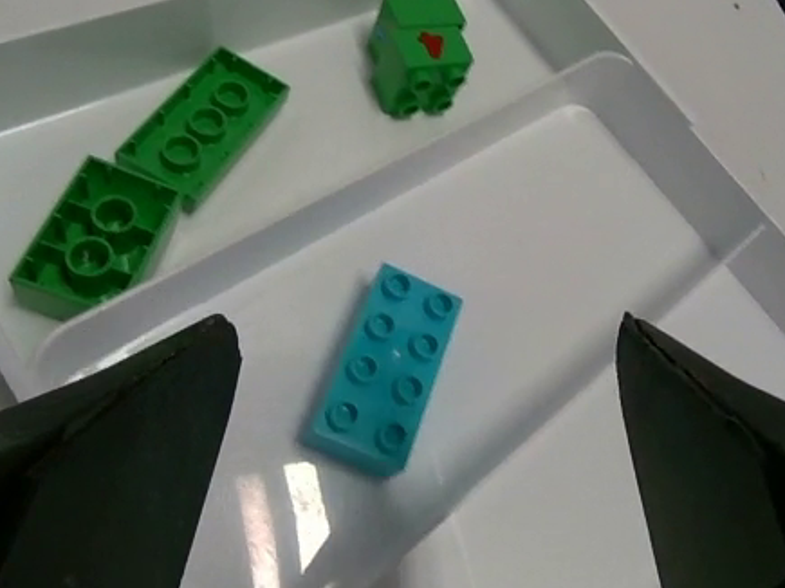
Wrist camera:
Q1. With the picture turned half a revolution, where would the gripper lie relative to the green lego near x=103, y=235, left or right?
A1. left

Q2. If this photo were rotated a quarter turn clockwise, which part would the white tray near x=565, y=201 end up in, top or bottom?
A2. bottom

